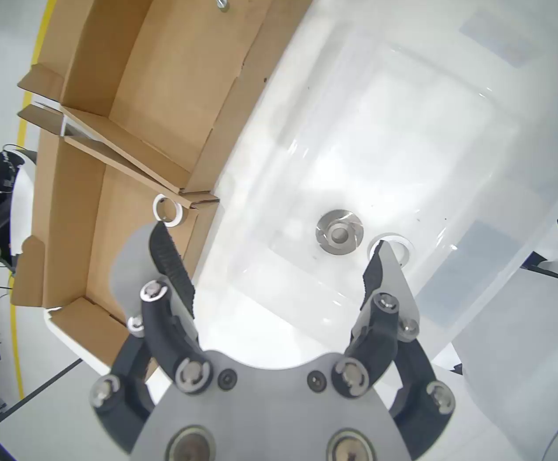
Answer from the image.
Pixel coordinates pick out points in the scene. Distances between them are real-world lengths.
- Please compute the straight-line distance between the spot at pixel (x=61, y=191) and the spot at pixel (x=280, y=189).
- approximately 31.7 centimeters
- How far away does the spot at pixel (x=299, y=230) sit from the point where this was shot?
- approximately 27.5 centimeters
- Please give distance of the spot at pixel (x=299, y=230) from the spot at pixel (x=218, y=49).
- approximately 24.5 centimeters
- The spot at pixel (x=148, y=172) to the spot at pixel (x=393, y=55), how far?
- approximately 29.3 centimeters
